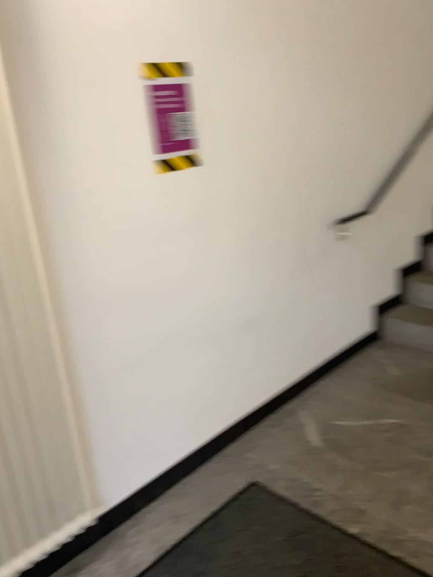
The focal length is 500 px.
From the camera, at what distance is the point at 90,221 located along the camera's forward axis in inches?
64.8

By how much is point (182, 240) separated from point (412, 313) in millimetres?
1891

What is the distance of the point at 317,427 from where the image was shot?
7.87ft

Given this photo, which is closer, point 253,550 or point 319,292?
point 253,550

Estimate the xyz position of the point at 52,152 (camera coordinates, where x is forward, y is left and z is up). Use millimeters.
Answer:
(1511, 496, 411)

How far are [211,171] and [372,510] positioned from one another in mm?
1425

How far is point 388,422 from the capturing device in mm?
2374

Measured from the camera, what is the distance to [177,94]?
1808 millimetres

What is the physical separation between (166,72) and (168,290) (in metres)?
0.79

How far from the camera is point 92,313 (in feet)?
5.61

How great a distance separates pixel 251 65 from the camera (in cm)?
204

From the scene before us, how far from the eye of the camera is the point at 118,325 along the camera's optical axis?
5.89 ft

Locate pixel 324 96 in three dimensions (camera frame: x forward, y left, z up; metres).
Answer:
(2.42, -0.53, 0.94)

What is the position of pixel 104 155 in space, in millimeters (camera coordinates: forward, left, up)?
(1642, 368, 439)

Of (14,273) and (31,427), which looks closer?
(14,273)

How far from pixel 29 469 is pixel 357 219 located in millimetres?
2092

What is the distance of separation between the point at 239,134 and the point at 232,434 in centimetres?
135

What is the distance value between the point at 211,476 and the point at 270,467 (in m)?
0.26

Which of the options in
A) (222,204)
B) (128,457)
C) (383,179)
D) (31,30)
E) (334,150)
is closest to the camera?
(31,30)

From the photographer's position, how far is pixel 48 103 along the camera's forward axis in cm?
147

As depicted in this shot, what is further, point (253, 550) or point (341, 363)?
point (341, 363)

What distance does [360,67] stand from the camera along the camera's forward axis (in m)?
2.60

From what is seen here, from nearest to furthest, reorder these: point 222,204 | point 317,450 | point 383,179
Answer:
point 222,204 → point 317,450 → point 383,179
